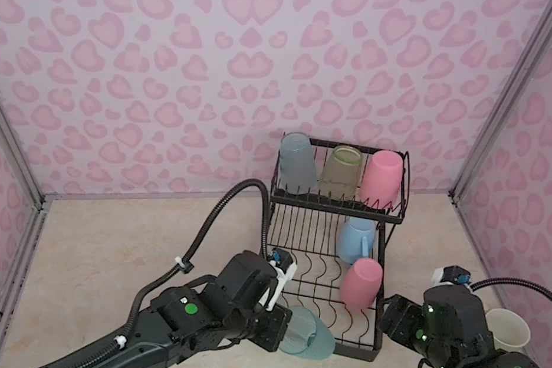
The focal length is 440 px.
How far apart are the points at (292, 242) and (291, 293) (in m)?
0.14
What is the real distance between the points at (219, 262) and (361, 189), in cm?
37.7
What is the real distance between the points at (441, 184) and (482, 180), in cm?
10.6
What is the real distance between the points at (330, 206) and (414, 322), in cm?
27.7
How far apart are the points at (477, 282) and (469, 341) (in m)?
0.14
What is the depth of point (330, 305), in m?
0.98
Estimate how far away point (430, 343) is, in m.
0.63
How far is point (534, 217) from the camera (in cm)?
98.0
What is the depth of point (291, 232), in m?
1.12
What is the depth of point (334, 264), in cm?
106.6
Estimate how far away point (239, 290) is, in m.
0.56
